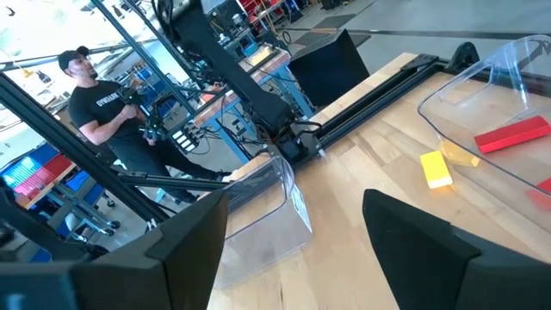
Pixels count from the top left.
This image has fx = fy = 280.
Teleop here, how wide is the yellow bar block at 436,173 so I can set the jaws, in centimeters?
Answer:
About 2.9 centimeters, judging by the image.
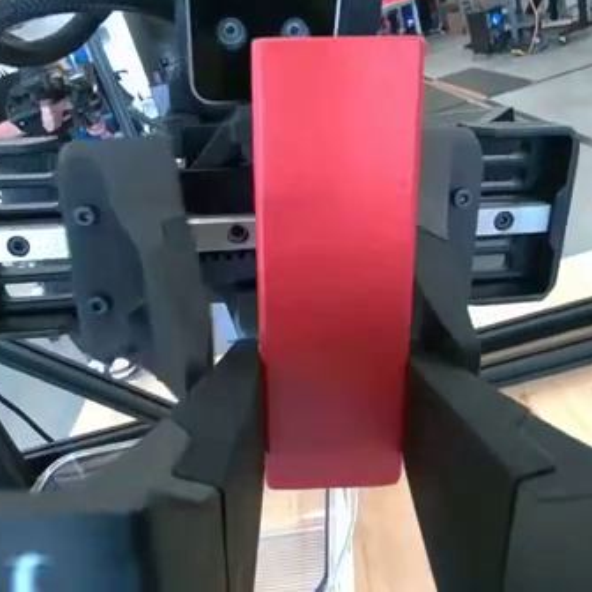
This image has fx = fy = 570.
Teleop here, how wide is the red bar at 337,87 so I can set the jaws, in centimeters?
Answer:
About 2.5 centimeters, judging by the image.
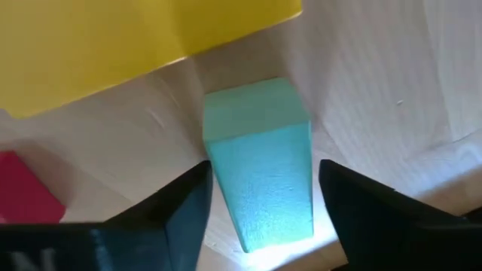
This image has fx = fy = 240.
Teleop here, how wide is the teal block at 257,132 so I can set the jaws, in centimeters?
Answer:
About 3.3 centimeters, judging by the image.
